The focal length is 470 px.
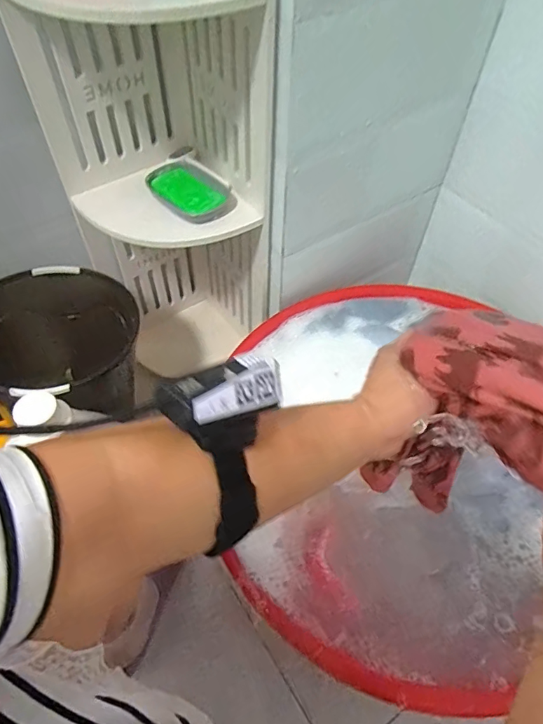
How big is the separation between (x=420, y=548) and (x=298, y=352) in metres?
0.314

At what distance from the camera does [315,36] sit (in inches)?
19.11

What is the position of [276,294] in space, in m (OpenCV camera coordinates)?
(0.008, -0.109, 0.761)

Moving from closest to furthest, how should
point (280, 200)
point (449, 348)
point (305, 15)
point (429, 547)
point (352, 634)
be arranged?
point (449, 348)
point (305, 15)
point (352, 634)
point (429, 547)
point (280, 200)

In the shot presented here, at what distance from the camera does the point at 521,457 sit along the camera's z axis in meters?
0.270

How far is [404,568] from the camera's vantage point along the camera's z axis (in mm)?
559

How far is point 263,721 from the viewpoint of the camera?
24.55 inches

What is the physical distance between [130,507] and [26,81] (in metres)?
0.597

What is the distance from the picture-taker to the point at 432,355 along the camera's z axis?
0.332 m

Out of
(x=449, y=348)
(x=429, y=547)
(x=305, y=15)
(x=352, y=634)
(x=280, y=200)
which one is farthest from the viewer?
(x=280, y=200)

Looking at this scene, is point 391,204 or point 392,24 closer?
point 392,24

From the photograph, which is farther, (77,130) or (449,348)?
(77,130)

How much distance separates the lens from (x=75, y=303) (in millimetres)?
780

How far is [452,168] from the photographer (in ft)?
2.574

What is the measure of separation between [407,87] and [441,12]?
0.268 ft

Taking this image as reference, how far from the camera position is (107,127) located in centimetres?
65.2

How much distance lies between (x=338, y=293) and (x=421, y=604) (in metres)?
0.465

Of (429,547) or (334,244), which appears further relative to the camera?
(334,244)

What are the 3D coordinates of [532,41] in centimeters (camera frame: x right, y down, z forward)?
(33.4, -41.1, 61.1)

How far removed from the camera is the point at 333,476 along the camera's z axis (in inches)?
12.90

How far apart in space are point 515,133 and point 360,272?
11.89 inches

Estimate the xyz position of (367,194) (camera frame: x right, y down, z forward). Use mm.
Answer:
(144, -252, 712)

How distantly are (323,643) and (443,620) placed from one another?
13.5 cm
